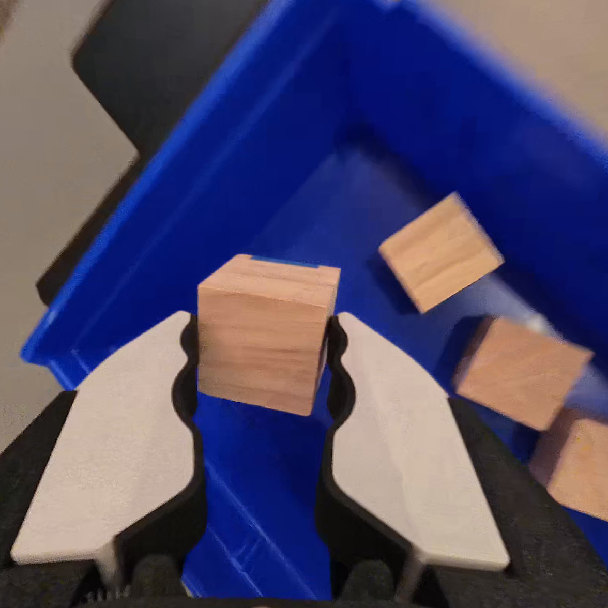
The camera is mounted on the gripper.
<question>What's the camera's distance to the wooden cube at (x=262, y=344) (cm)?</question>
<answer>12.3 centimetres</answer>
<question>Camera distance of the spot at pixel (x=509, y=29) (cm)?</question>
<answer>23.5 centimetres</answer>
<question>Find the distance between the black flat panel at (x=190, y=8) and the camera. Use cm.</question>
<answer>28.2 centimetres</answer>
